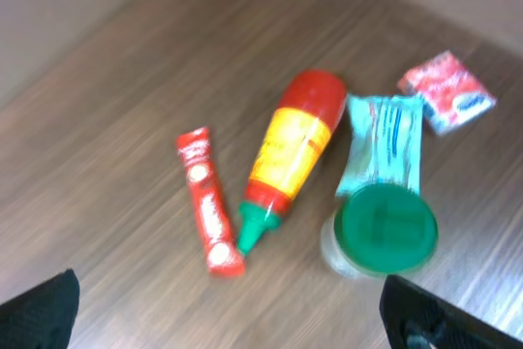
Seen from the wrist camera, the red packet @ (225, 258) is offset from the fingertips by 5mm left.
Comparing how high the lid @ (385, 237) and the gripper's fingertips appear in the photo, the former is higher.
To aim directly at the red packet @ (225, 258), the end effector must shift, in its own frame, down.
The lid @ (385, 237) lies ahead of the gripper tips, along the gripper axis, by 94mm.
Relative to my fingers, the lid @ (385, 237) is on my right.
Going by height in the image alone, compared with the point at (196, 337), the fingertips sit higher.
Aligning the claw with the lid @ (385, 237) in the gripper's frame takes 99mm right and 48mm down.
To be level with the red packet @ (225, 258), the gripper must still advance 162mm.
